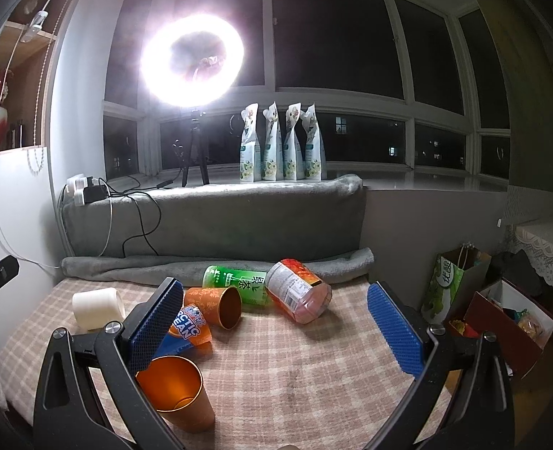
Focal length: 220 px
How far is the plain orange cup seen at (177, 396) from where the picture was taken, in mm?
194

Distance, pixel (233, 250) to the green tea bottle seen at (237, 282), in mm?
114

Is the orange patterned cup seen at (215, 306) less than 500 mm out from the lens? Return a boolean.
True

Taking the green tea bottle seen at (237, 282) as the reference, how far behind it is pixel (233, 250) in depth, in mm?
100

